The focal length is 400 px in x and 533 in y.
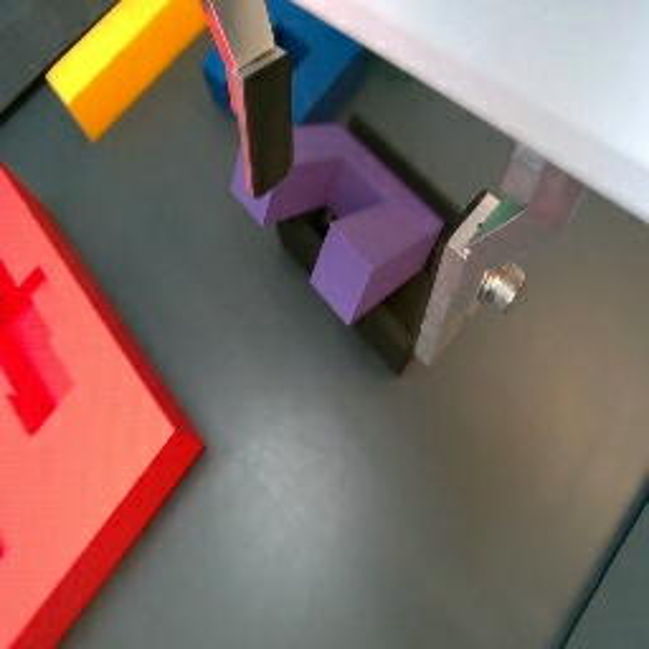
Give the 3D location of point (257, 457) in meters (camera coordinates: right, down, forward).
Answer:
(-0.041, 0.067, 0.271)

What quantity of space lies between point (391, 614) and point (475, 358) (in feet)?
0.45

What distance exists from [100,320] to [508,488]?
271 mm

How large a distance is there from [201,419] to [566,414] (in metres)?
0.25

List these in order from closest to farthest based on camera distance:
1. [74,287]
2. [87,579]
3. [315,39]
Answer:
1. [87,579]
2. [74,287]
3. [315,39]

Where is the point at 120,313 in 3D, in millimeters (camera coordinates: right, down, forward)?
(-154, -8, 309)

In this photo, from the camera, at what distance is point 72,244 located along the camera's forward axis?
33.0cm

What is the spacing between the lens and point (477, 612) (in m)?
0.23

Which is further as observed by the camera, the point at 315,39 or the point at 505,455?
the point at 315,39

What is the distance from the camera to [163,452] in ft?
0.75

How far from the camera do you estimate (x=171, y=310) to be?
305mm

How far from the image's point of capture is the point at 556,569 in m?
0.24

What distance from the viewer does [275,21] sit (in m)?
0.33

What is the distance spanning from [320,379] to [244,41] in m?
0.18

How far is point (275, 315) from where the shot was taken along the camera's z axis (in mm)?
297

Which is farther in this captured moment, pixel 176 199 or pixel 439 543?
pixel 176 199

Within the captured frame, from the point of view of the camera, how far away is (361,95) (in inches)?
13.49

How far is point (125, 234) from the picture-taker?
1.074 feet

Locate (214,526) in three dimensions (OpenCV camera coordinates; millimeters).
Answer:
(-68, 99, 262)

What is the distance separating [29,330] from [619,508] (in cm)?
42.1

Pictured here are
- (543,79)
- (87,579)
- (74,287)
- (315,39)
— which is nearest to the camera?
(543,79)

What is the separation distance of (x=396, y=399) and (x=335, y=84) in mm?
193

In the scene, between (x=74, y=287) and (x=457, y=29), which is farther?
(x=74, y=287)
